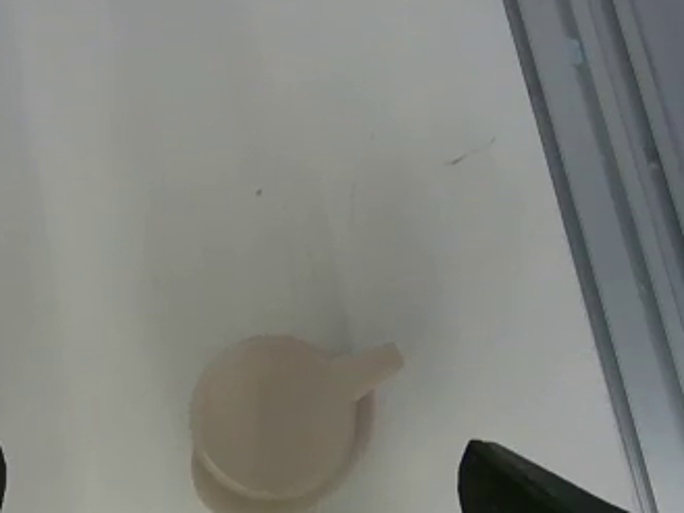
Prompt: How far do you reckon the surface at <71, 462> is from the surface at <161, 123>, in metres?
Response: The direct distance between the surface at <71, 462> and the surface at <161, 123> works out to 0.20 metres.

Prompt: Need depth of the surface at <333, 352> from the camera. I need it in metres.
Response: The surface at <333, 352> appears at a camera distance of 0.44 metres.

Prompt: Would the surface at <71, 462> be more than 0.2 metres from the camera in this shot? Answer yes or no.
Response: Yes

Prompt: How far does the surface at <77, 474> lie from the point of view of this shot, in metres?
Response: The surface at <77, 474> appears at a camera distance of 0.42 metres.

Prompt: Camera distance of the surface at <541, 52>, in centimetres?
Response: Measured from the camera, the surface at <541, 52> is 51 centimetres away.

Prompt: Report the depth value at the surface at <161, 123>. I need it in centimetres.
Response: The surface at <161, 123> appears at a camera distance of 47 centimetres.

